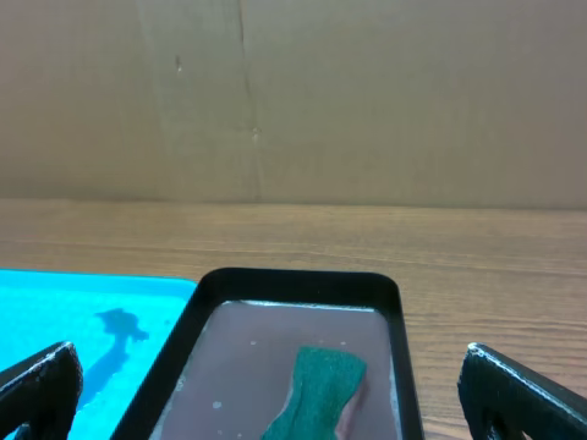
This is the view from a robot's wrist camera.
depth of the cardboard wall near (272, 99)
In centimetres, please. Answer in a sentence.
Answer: Along the camera's viewing axis, the cardboard wall near (272, 99) is 57.0 centimetres out.
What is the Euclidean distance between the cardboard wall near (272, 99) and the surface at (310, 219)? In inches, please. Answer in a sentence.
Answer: The actual distance between the cardboard wall near (272, 99) and the surface at (310, 219) is close to 7.2 inches.
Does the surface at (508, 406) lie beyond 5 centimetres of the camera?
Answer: yes
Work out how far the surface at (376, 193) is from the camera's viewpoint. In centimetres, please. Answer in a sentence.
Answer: Along the camera's viewing axis, the surface at (376, 193) is 61.2 centimetres out.
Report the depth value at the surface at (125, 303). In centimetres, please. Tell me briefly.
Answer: The depth of the surface at (125, 303) is 41.5 centimetres.
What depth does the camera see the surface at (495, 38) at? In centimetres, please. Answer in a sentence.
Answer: Seen from the camera, the surface at (495, 38) lies at a depth of 48.8 centimetres.
